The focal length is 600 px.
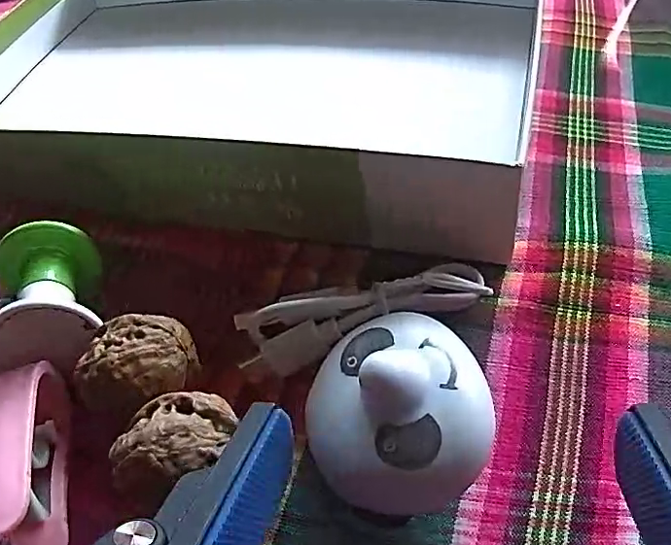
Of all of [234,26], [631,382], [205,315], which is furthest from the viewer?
[234,26]

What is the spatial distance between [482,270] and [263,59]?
0.136 meters

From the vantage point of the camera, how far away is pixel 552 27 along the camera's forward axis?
0.226 m

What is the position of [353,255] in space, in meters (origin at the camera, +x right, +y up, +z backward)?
(0.005, 0.005, -0.161)

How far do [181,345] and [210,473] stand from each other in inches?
1.60

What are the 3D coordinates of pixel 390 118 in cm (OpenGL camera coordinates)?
(1.8, 5.2, -19.7)

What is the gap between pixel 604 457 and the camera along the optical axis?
0.119 meters

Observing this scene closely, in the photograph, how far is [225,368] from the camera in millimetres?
149

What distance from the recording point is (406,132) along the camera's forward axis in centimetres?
19.1

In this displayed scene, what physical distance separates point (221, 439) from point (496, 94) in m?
0.148

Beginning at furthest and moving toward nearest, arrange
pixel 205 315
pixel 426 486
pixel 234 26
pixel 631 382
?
pixel 234 26 > pixel 205 315 > pixel 631 382 > pixel 426 486

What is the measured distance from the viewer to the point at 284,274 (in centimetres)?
16.3

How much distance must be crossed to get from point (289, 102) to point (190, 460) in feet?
0.457

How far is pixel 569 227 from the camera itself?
0.157 m

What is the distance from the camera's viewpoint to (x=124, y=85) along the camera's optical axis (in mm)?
239

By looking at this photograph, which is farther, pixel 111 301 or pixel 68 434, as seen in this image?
pixel 111 301

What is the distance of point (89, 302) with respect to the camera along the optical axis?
16.5 centimetres

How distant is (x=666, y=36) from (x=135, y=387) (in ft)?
0.793

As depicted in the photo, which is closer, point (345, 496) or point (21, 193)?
point (345, 496)

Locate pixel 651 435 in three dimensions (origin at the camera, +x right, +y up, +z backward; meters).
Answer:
(0.053, -0.029, -0.090)

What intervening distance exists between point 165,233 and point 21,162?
64 millimetres

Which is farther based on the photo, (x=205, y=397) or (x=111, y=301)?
(x=111, y=301)

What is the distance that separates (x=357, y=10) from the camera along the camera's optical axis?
246 mm
